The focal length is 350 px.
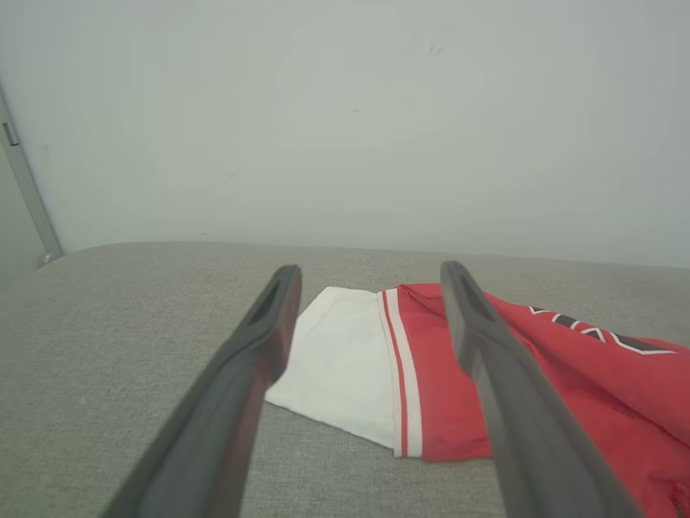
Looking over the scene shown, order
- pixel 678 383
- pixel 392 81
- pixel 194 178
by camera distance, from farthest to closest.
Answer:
pixel 194 178 > pixel 392 81 > pixel 678 383

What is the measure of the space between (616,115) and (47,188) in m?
0.969

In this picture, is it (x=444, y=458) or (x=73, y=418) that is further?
(x=73, y=418)

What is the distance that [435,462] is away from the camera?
0.216m

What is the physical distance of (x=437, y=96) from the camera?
1.713 feet

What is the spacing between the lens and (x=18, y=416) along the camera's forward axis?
0.253 metres

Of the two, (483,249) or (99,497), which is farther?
(483,249)

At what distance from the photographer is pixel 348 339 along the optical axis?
1.017ft

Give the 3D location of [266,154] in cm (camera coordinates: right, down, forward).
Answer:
(-12.8, -17.1, 58.9)

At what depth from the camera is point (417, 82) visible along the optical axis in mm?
516

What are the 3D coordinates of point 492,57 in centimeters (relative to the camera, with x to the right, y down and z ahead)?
(21.8, -30.0, 49.0)

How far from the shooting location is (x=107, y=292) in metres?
0.382

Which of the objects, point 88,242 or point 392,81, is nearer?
point 392,81

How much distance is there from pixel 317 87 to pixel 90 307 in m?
0.404

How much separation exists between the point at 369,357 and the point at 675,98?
64.5 centimetres

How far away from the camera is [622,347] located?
0.209 metres

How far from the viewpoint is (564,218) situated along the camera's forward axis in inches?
23.46

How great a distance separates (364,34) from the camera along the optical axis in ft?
1.620

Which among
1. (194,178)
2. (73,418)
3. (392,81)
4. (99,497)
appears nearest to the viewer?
(99,497)

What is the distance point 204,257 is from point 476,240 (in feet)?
1.473

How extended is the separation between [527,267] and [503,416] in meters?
0.431

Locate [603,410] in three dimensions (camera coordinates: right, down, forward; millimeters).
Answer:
(161, 96, 203)

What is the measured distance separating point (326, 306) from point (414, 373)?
118 mm
